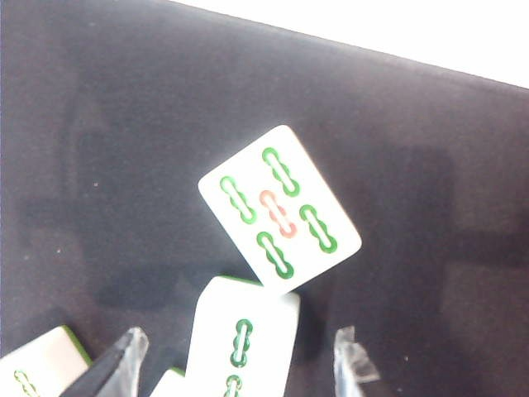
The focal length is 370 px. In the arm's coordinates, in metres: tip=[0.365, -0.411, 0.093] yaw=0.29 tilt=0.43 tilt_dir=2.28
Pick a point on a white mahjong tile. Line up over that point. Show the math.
White mahjong tile: pixel (269, 196)
Going straight down, the gripper lands at: (256, 309)
Error right in the picture ≈ 0.003 m
Error up in the picture ≈ 0.037 m
Picture right, in the arm's axes = (cos(yaw), sin(yaw)) = (cos(0.29), sin(0.29)) = (0.958, 0.286)
Picture up, in the arm's axes = (-sin(yaw), cos(yaw)) = (-0.286, 0.958)
Move = error right × picture right + error up × picture up = 0.003 × (0.958, 0.286) + 0.037 × (-0.286, 0.958) = (-0.008, 0.036) m
Goal = tip + move = (0.365, -0.411) + (-0.008, 0.036) = (0.357, -0.375) m
Distance to move = √((-0.008)² + 0.036²) = 0.037 m
Lined up already (within 0.02 m)? 0.037 ≥ 0.02, so no
